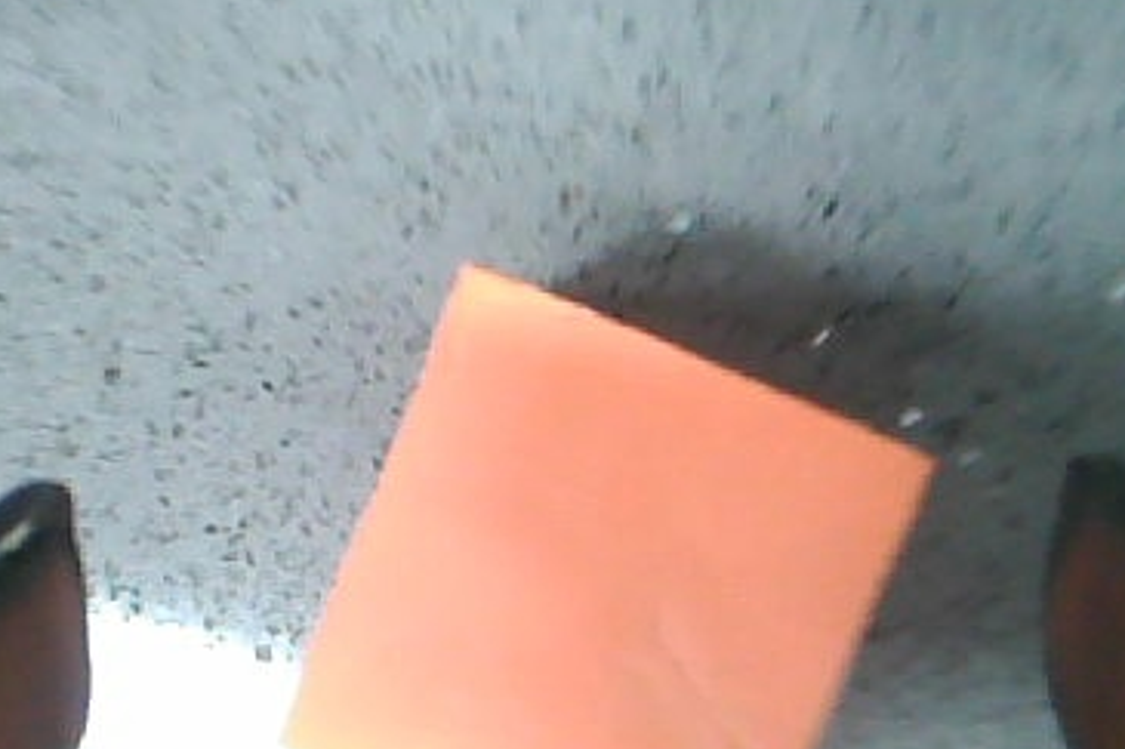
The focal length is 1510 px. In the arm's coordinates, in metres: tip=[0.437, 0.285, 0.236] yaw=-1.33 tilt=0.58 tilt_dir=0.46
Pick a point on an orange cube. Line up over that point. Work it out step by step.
Orange cube: at (617, 562)
Spot straight below the gripper: (672, 556)
Offset right in the picture ≈ -0.006 m
Offset up in the picture ≈ -0.001 m
Picture right, in the arm's axes = (cos(yaw), sin(yaw)) = (cos(-1.33), sin(-1.33)) = (0.238, -0.971)
Picture up, in the arm's axes = (-sin(yaw), cos(yaw)) = (0.971, 0.238)
Move = offset right × picture right + offset up × picture up = -0.006 × (0.238, -0.971) + (-0.001) × (0.971, 0.238) = (-0.002, 0.006) m
New position = tip + move = (0.437, 0.285) + (-0.002, 0.006) = (0.435, 0.291) m
Length of the move = √((-0.002)² + 0.006²) = 0.006 m
Already lined up (within 0.02 m)? 0.006 < 0.02, so yes
